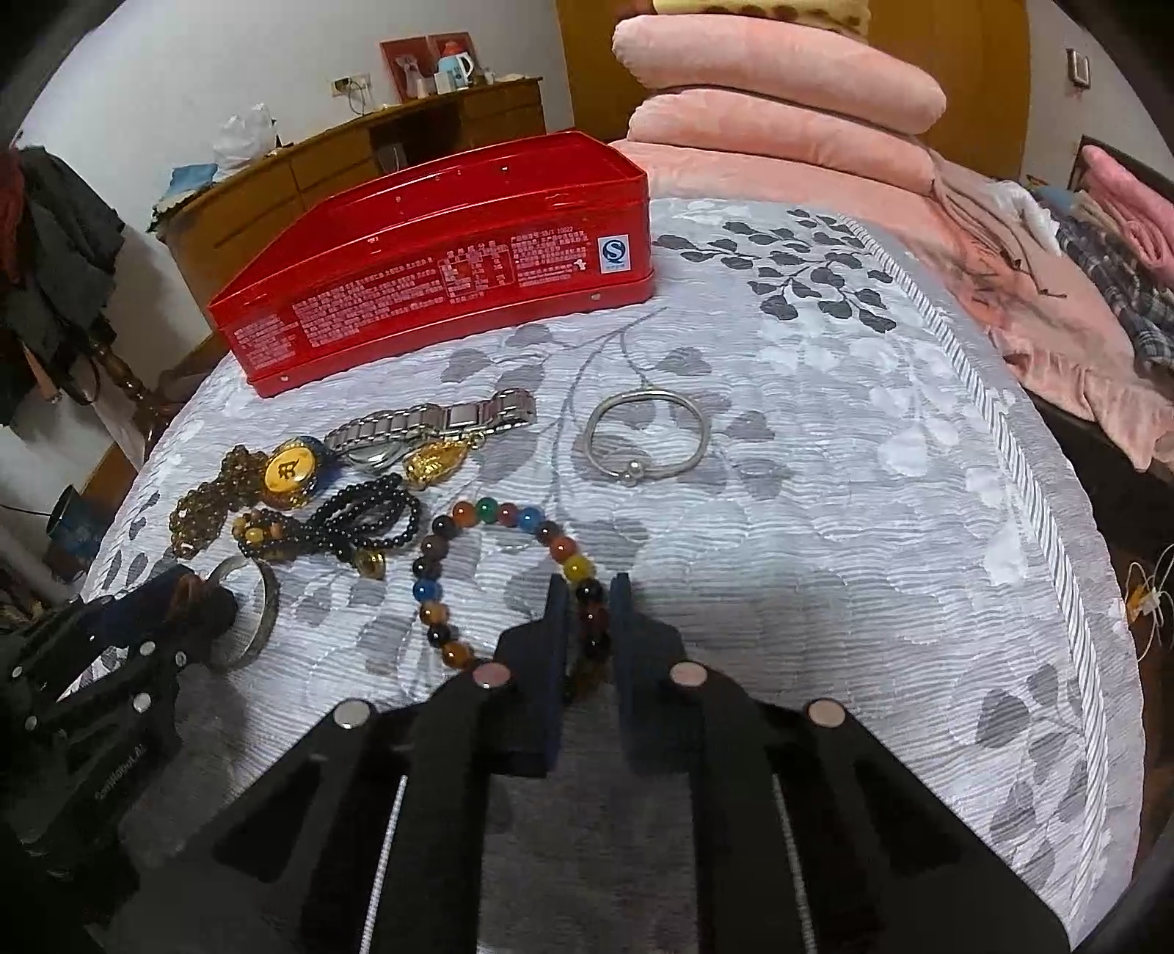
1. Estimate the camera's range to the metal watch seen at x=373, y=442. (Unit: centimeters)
17 centimeters
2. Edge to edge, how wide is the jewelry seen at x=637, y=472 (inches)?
2 inches
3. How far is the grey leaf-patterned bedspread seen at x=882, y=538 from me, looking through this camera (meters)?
0.12 meters
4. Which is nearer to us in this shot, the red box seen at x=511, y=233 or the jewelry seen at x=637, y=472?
the jewelry
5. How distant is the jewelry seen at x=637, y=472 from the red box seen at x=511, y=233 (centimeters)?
12 centimeters
